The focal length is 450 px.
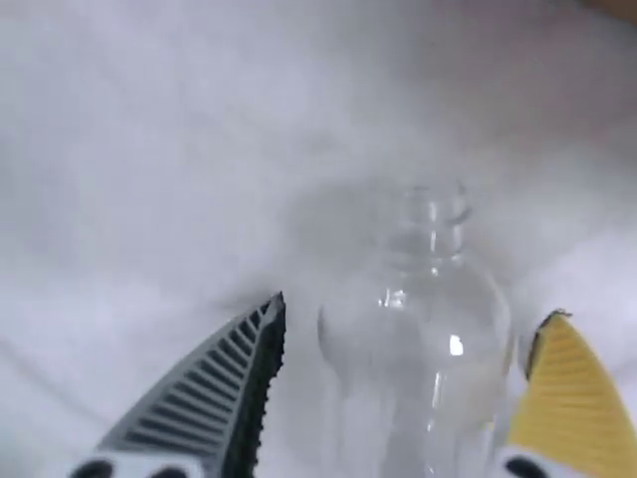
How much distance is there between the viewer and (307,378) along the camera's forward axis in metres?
0.142

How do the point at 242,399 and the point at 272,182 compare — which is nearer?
the point at 242,399

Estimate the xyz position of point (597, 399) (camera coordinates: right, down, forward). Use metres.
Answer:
(0.055, 0.032, 0.089)

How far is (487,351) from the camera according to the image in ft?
0.406

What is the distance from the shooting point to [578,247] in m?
0.127

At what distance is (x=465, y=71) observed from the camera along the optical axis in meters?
0.109

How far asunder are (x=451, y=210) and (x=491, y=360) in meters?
0.043

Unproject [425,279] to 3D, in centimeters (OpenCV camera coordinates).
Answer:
(2.8, 1.1, 11.9)

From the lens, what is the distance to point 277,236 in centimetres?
12.8

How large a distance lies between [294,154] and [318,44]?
0.090 ft

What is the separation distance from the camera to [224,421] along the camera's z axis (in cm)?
8.7

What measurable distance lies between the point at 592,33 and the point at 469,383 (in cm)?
9.4

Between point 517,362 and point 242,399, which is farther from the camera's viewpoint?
point 517,362

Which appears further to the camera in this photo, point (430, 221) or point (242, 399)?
point (430, 221)

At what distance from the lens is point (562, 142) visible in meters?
0.116

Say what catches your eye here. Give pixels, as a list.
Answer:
- clear bottle (419,329)

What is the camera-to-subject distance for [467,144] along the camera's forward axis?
117 millimetres

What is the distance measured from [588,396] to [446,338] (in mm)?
38
